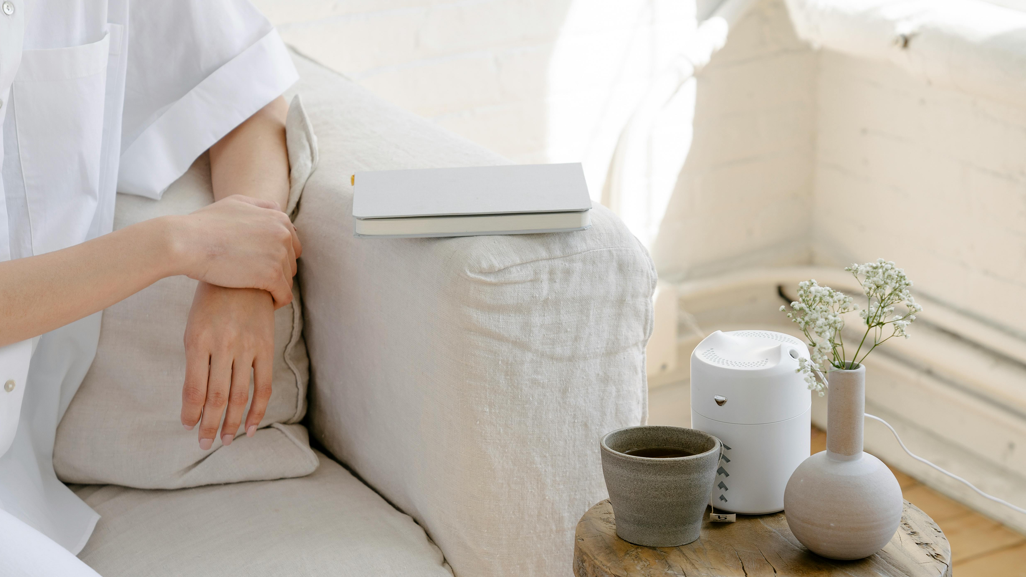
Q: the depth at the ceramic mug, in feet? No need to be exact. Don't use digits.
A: four feet
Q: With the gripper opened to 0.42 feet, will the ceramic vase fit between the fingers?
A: yes
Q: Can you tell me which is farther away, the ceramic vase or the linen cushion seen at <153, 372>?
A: the linen cushion
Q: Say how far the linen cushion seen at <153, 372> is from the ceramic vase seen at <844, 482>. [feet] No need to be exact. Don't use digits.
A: two feet
